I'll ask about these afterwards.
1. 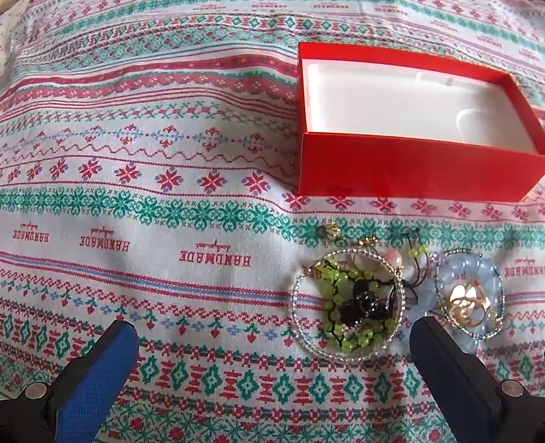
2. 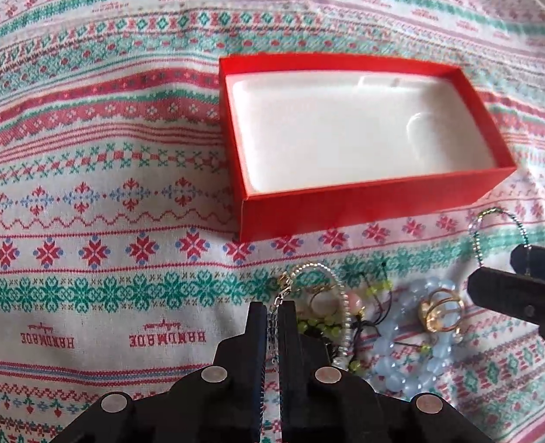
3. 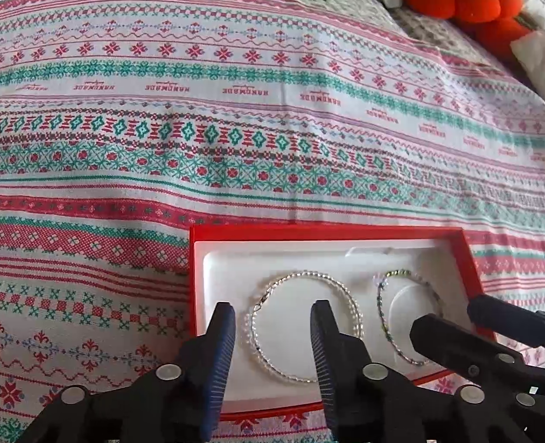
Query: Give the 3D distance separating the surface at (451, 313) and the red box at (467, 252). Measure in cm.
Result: 4.5 cm
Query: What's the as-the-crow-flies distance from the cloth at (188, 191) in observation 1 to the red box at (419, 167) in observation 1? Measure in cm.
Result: 14.6 cm
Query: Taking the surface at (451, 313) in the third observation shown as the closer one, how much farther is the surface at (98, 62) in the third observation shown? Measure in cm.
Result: 7.3 cm
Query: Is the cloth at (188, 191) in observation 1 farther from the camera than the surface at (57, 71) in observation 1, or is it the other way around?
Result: the surface at (57, 71) in observation 1
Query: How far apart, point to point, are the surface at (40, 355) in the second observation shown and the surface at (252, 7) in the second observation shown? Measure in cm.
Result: 31.9 cm
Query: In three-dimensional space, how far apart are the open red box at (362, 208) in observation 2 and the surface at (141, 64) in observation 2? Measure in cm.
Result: 19.0 cm
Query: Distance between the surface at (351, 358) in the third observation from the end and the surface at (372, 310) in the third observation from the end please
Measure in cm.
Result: 3.0 cm
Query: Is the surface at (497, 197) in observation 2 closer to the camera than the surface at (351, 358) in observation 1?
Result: no
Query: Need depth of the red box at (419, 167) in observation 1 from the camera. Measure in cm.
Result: 17.9 cm
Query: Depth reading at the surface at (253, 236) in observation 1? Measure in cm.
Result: 18.7 cm
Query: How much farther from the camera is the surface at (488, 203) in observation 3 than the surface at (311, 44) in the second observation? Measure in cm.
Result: 5.6 cm
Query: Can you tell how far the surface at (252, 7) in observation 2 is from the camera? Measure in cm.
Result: 24.7 cm
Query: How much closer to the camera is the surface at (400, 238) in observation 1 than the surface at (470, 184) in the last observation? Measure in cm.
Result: 11.6 cm
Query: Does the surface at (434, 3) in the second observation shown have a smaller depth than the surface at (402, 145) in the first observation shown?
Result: no
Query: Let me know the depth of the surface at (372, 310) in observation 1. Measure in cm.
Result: 16.8 cm
